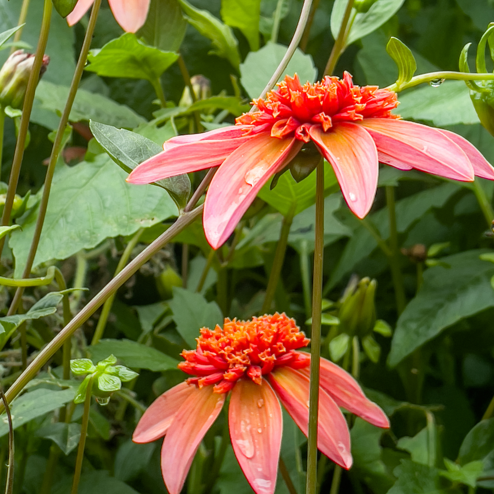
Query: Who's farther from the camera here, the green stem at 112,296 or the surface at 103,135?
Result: the green stem at 112,296
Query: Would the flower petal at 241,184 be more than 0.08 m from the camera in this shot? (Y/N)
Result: Y
